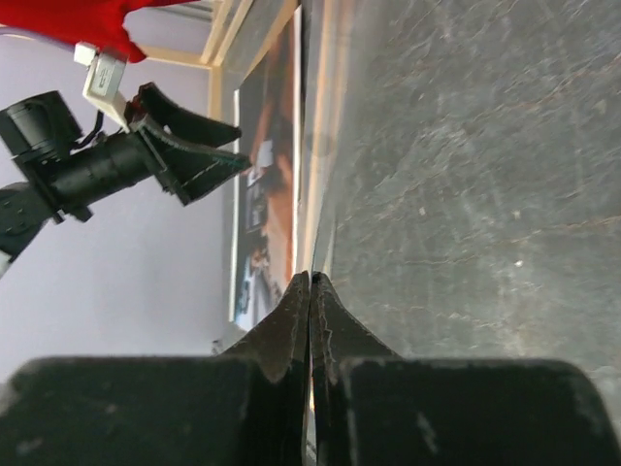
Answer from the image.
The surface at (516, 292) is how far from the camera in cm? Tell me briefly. Maybe 20 cm.
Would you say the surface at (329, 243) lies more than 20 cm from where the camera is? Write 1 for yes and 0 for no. 1
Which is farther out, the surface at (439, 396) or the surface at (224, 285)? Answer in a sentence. That's the surface at (224, 285).
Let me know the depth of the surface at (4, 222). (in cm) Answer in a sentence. I'd say 42 cm.
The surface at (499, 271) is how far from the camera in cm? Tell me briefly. 21 cm.
